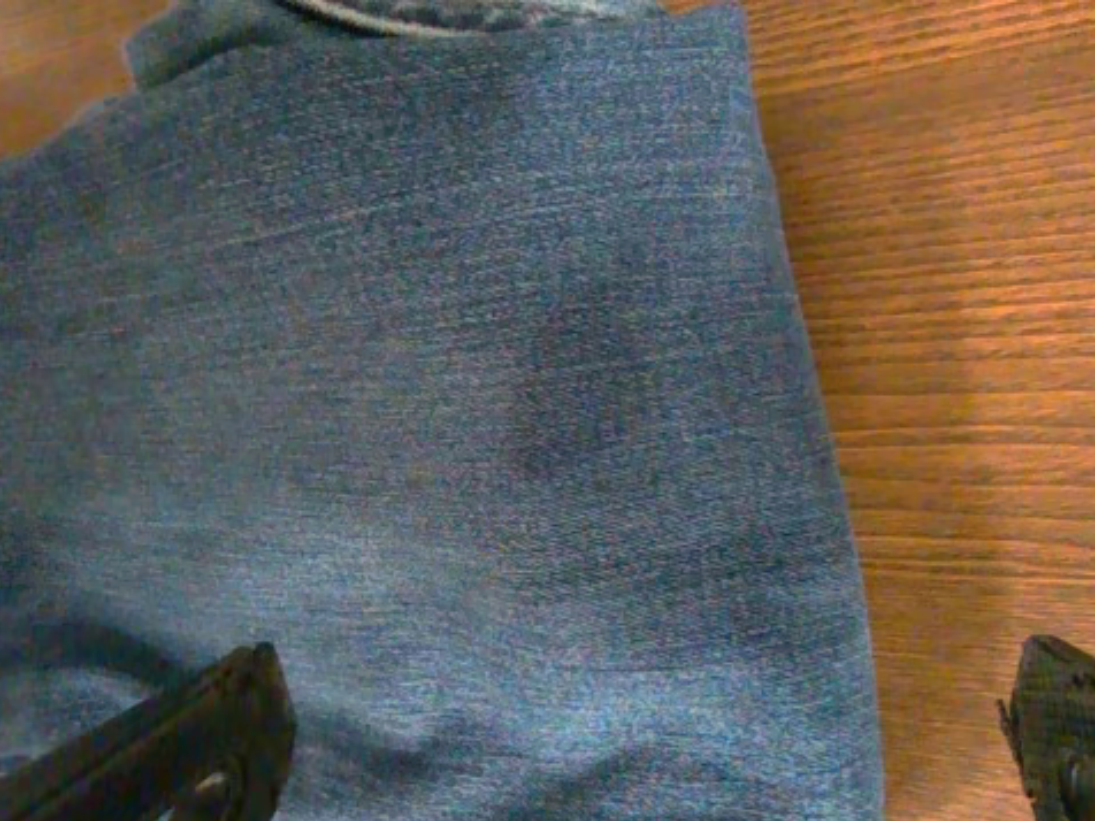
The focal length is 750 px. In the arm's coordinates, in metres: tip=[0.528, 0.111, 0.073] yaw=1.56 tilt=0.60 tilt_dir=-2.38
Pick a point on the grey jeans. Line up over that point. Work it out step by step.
Grey jeans: at (371, 410)
Spot straight below the gripper: (739, 609)
Error right in the picture ≈ -0.065 m
Error up in the picture ≈ 0.032 m
Picture right, in the arm's axes = (cos(yaw), sin(yaw)) = (cos(1.56), sin(1.56)) = (0.011, 1.000)
Picture up, in the arm's axes = (-sin(yaw), cos(yaw)) = (-1.000, 0.011)
Move = error right * picture right + error up * picture up = -0.065 * (0.011, 1.000) + 0.032 * (-1.000, 0.011) = (-0.033, -0.065) m
New position = tip + move = (0.528, 0.111) + (-0.033, -0.065) = (0.495, 0.046) m
Distance to move = sqrt((-0.033)^2 + (-0.065)^2) = 0.073 m
Lined up already (within 0.02 m)? 0.073 >= 0.02, so no
